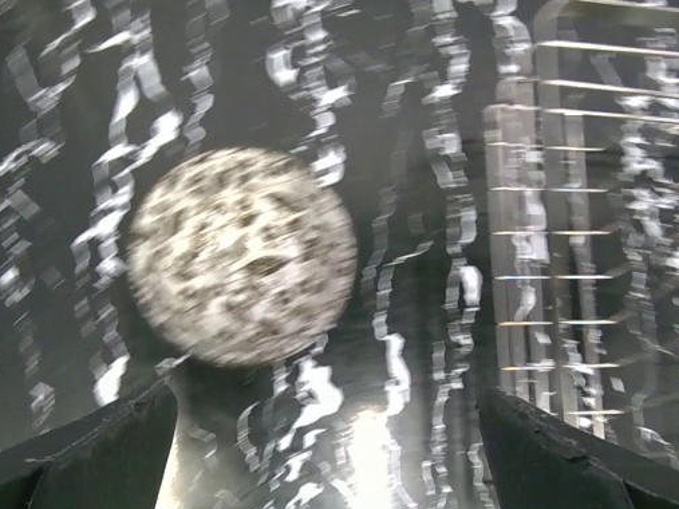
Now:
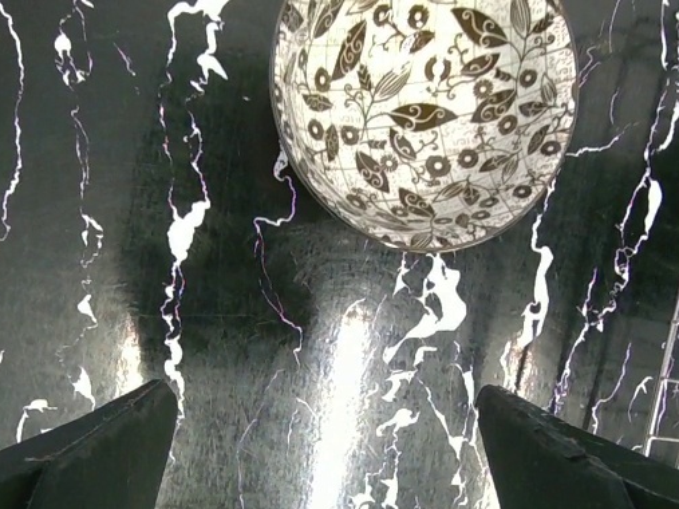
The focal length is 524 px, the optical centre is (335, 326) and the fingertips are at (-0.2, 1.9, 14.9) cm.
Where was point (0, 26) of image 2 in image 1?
out of view
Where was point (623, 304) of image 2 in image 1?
[472, 364]
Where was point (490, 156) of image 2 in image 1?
[319, 281]
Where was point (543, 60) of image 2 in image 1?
[333, 214]
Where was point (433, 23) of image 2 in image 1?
[258, 205]
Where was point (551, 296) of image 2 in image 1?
[409, 370]
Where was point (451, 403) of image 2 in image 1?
[346, 472]
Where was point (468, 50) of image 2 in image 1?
[287, 215]
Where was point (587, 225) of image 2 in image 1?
[420, 311]
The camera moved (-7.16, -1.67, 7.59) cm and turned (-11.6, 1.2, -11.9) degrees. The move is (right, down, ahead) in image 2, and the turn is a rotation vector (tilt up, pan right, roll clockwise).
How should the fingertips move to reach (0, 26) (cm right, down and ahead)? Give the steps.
Same point in image 1: out of view, so can't triangulate
Depth by eye ≈ 19.9 cm
Right of the camera ≈ -12.9 cm
Down from the camera ≈ -11.6 cm
From the fingertips = (right, down, depth) - fingertips = (-12.9, -11.6, 19.9) - (-0.2, 1.9, 14.9) = (-12.7, -13.5, 5.0) cm
Is that point where the fingertips would close? no
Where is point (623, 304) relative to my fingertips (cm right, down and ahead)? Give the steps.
Same point in image 1: (472, 364)
Lens distortion: small
With the camera's turn undone = (472, 364) rotated by (11.6, -1.2, 11.9) degrees = (461, 285)
Shift in x = 461 - 623 = -162 px
Pixels from centre = 461 - 335 = 126 px
Depth = (focal length * move right - pixels from centre * move ahead) / shift = (524 * (-7.16) - 126 * 7.59) / (-162) = (-3751.84 - 956.34) / (-162) = -4708.18 / (-162) = 29.1 cm
Right of the camera ≈ 16.2 cm
Down from the camera ≈ -1.2 cm
From the fingertips = (right, down, depth) - fingertips = (16.2, -1.2, 29.1) - (-0.2, 1.9, 14.9) = (16.4, -3.1, 14.2) cm
Is that point where the fingertips would close? no
